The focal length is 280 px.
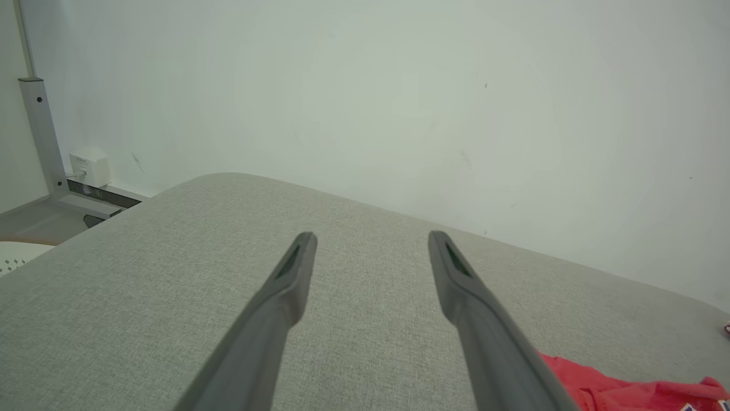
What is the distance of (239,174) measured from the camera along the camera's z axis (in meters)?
0.49

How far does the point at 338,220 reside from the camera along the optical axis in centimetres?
40.3

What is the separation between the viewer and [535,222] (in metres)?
0.73

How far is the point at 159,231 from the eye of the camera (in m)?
0.31

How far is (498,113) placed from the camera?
637 mm

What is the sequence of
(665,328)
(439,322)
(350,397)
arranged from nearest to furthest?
(350,397) → (439,322) → (665,328)

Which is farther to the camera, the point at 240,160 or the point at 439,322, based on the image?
the point at 240,160

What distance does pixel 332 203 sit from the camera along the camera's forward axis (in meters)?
0.45

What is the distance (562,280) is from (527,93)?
42.4 centimetres

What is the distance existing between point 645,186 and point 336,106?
0.78 meters

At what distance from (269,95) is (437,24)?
0.41 meters

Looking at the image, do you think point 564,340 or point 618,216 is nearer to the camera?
point 564,340

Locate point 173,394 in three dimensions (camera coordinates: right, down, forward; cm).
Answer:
(-11.6, 12.1, 16.8)

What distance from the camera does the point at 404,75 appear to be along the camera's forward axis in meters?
0.63

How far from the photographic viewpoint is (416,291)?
0.29 metres

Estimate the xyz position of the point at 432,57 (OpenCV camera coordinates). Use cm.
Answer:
(15.7, -30.8, 61.1)

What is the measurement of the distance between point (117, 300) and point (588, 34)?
859mm

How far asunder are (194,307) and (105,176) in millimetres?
925

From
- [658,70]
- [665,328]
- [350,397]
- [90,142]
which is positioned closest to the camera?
[350,397]

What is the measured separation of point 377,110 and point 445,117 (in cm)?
16.1

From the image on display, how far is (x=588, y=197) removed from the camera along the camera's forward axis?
68.8 cm

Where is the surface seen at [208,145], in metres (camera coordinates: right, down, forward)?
(-0.415, -0.144, 0.764)

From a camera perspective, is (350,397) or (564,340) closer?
(350,397)
